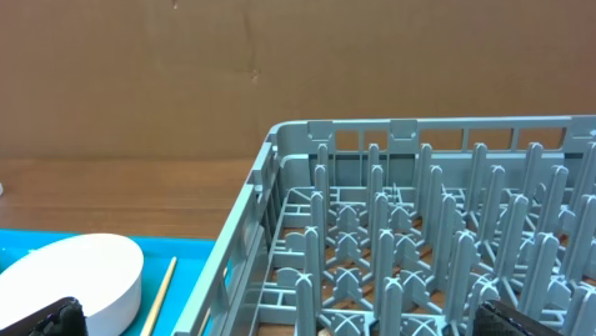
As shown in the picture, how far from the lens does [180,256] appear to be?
0.417 metres

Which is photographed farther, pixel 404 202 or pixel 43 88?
pixel 43 88

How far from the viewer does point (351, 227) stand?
0.427 metres

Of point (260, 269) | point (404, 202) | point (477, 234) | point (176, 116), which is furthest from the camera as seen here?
point (176, 116)

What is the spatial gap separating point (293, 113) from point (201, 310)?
16.75 inches

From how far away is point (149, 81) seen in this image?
2.015ft

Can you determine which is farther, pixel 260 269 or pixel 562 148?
pixel 562 148

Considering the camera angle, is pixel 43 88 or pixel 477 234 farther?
pixel 43 88

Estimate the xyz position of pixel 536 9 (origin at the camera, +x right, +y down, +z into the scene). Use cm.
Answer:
(29.5, -19.7, 51.6)

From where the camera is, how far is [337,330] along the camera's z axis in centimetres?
28.6

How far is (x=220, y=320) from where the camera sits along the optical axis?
0.256 meters

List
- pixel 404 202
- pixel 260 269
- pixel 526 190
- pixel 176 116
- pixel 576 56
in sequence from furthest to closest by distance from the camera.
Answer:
pixel 176 116
pixel 576 56
pixel 404 202
pixel 526 190
pixel 260 269

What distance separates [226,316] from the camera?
10.31 inches

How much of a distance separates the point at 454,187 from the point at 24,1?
2.152 feet

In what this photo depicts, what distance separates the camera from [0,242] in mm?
448

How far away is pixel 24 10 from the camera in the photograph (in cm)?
58.8

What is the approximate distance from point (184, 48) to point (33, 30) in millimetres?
244

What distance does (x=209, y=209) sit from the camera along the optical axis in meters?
0.513

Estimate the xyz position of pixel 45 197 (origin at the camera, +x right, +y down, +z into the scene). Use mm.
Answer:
(-363, 43, 561)

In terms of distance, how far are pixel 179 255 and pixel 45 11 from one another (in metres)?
0.444

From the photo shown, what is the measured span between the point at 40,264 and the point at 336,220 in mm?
292

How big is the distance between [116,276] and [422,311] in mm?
262

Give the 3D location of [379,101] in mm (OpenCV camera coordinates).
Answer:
(115, -94, 587)
